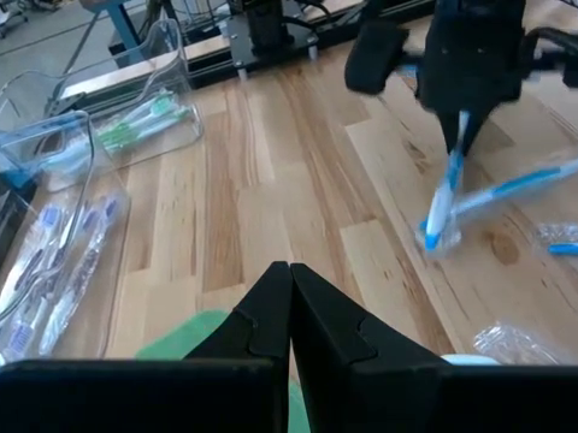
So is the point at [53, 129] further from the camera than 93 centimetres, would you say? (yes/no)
no

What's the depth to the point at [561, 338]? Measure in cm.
Approximately 25 centimetres.

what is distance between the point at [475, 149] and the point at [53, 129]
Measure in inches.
My estimate is 17 inches.

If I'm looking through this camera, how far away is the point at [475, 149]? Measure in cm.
About 38 centimetres.

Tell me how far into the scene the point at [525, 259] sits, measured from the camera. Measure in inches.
The depth is 11 inches.

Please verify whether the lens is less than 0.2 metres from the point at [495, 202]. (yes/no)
no

